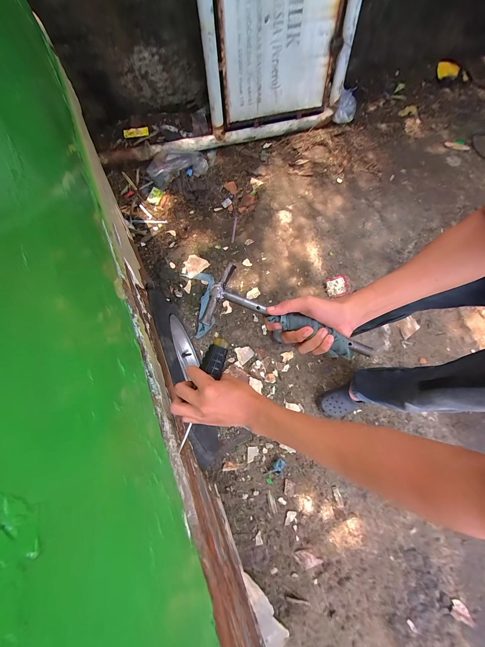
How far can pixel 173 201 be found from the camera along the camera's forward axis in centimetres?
119.7

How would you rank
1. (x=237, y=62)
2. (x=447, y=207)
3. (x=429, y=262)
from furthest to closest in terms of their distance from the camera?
(x=447, y=207)
(x=237, y=62)
(x=429, y=262)

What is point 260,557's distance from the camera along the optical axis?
0.839 metres

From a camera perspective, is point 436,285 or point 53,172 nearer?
point 436,285

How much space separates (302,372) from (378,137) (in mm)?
1325

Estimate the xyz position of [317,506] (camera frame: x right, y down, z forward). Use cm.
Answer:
(26.8, 65.5, 87.5)

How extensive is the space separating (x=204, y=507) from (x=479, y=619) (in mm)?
1103

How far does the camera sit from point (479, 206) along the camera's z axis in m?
1.213

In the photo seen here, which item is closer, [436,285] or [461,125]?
[436,285]

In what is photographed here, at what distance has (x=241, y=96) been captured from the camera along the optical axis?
1.101m

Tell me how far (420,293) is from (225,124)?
127.0cm

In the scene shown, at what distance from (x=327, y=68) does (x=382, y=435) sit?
156.5 cm

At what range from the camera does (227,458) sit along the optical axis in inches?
36.53

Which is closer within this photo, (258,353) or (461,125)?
(258,353)

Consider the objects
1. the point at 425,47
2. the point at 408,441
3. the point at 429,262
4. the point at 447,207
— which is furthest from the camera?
the point at 425,47

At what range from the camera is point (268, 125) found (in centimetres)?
121.1

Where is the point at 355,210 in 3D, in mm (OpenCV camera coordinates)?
(552, -549, 1188)

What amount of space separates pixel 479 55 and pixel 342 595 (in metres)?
2.713

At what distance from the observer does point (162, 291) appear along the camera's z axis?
1.057m

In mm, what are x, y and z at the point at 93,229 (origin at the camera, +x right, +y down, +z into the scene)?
(-722, -454, 1179)

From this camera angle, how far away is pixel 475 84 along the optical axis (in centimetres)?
142.3

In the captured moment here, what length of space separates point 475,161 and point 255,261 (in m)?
1.301

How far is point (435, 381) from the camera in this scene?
0.523 meters
